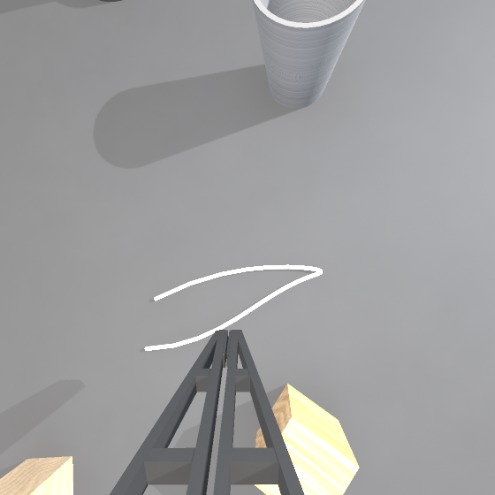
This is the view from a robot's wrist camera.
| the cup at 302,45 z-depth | 14 centimetres. |
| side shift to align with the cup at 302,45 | Right by 4 centimetres. |
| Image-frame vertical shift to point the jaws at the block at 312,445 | Down. |
